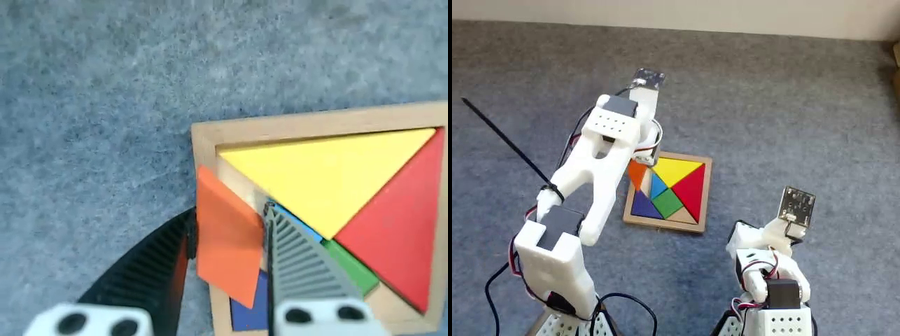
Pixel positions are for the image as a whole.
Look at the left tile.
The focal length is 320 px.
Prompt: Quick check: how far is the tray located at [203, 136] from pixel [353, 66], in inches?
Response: Around 2.9 inches.

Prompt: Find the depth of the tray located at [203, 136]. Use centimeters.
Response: Roughly 14.0 centimeters.

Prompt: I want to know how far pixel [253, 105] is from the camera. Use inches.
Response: About 5.8 inches from the camera.

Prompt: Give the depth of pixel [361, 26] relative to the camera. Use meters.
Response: Approximately 0.138 meters.

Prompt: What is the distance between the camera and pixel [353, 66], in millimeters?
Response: Estimated at 142 millimeters.

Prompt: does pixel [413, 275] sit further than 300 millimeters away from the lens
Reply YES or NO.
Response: NO

